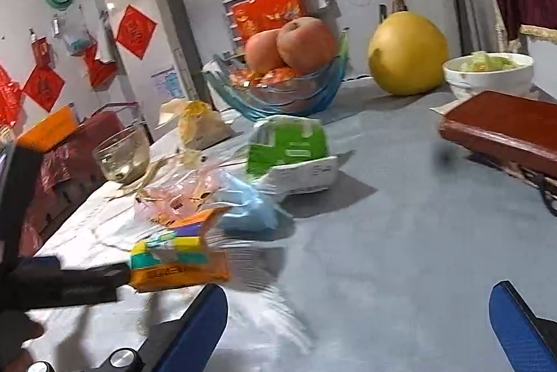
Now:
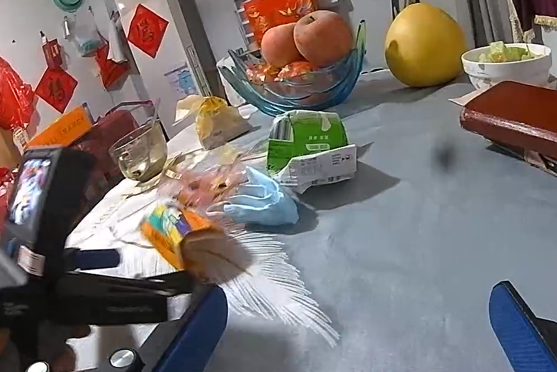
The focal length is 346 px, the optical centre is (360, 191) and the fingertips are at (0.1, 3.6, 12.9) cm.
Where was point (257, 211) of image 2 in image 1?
[235, 217]
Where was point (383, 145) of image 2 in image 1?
[363, 153]
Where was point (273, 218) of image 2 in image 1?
[251, 224]
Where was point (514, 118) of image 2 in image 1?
[493, 128]
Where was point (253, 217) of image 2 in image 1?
[231, 223]
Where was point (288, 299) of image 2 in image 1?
[263, 305]
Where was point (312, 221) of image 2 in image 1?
[289, 229]
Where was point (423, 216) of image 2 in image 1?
[400, 226]
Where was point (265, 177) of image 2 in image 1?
[244, 184]
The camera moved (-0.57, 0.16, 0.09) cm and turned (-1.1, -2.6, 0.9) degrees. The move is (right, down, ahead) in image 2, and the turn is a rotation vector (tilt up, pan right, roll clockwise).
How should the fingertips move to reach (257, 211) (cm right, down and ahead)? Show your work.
Same point in image 1: (235, 217)
Lens distortion: small
Corrected for the turn = (235, 217) rotated by (1.1, 2.6, -0.9) degrees = (253, 212)
Disparity in x = 253 - 257 = -4 px, too small to triangulate
Depth by eye ≈ 26.4 cm
Right of the camera ≈ -8.2 cm
Down from the camera ≈ 1.5 cm
Offset = (right, down, depth) - fingertips = (-8.2, 1.5, 26.4) - (0.1, 3.6, 12.9) = (-8.3, -2.1, 13.5) cm
Is that point where the fingertips would close? no
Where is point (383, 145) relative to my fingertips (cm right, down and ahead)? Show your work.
Same point in image 1: (363, 153)
Lens distortion: small
Corrected for the turn = (363, 153) rotated by (1.1, 2.6, -0.9) degrees = (378, 146)
Disparity in x = 378 - 383 = -5 px, too small to triangulate
Depth by eye ≈ 36.3 cm
Right of the camera = (x - centre x) × depth / focal length = (383 - 360) × 36.3 / 346 = 2.4 cm
Down from the camera = (y - centre y) × depth / focal length = (145 - 191) × 36.3 / 346 = -4.8 cm
Offset = (right, down, depth) - fingertips = (2.4, -4.8, 36.3) - (0.1, 3.6, 12.9) = (2.3, -8.4, 23.4) cm
Is that point where the fingertips would close? no
